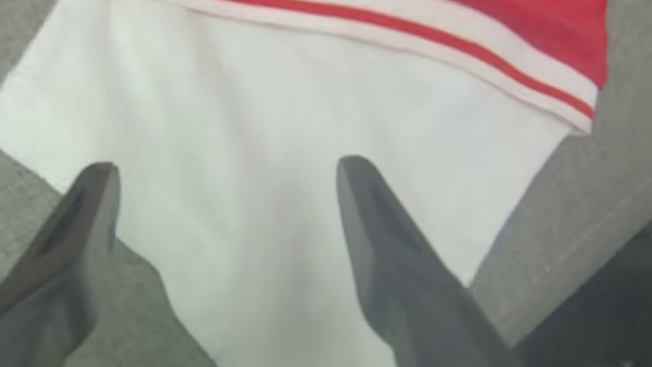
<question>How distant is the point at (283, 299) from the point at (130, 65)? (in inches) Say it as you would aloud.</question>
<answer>three inches</answer>
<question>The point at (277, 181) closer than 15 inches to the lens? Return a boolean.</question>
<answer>true</answer>
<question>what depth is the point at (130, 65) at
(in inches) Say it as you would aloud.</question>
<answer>six inches</answer>
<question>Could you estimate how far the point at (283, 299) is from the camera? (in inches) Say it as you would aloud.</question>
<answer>six inches</answer>
